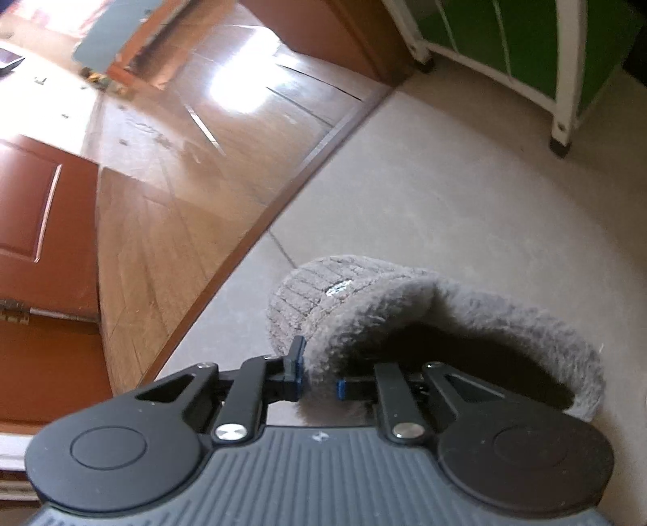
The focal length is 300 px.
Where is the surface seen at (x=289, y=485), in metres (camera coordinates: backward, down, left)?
(-0.049, 0.038, 0.006)

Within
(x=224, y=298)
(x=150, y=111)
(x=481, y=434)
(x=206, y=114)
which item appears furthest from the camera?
(x=150, y=111)

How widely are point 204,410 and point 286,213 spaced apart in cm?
26.8

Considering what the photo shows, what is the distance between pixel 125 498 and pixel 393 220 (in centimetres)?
26.0

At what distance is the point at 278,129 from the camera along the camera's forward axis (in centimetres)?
36.3

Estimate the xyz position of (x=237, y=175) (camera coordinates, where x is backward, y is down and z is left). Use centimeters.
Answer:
(-38.2, -14.1, 11.0)

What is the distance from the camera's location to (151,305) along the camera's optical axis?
43.7 centimetres

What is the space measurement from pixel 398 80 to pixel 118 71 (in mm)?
1786

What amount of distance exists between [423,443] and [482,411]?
0.77 inches

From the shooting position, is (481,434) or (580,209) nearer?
(481,434)

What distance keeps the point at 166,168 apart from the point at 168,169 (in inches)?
0.42

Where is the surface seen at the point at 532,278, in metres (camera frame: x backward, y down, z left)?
(-0.189, -0.002, -0.157)

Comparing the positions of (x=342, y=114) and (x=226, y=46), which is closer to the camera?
(x=342, y=114)

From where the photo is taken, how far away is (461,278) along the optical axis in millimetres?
219

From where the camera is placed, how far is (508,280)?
19.9 cm

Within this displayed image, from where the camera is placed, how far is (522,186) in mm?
202

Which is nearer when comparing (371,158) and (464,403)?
(464,403)

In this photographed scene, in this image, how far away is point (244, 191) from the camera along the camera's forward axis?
0.368 metres

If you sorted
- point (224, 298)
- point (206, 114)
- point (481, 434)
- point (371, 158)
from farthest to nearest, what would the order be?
point (206, 114) → point (224, 298) → point (371, 158) → point (481, 434)

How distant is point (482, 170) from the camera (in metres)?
0.223

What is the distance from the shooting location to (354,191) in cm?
28.7

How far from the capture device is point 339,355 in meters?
0.106

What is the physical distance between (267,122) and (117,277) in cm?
44.6
